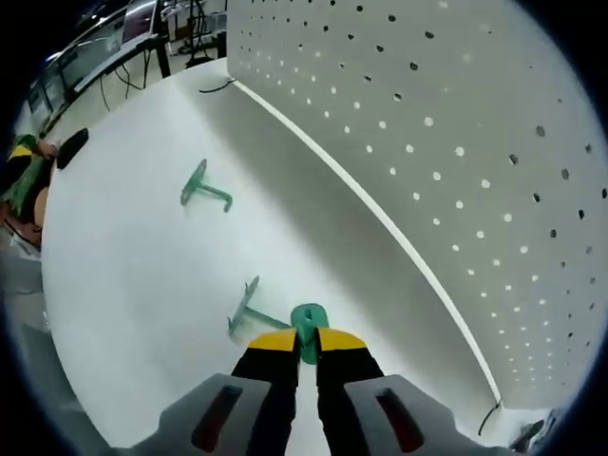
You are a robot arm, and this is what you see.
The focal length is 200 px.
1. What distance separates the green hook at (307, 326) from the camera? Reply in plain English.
That's 12.3cm.
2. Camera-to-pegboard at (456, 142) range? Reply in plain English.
Looks like 8.4cm.
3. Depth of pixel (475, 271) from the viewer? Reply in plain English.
Around 11.2cm.
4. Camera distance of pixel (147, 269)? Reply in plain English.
The camera is 12.5cm from pixel (147, 269).
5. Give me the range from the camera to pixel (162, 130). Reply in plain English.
I'd estimate 18.6cm.
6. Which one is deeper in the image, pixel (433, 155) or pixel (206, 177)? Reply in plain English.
Pixel (206, 177) is the more distant one.
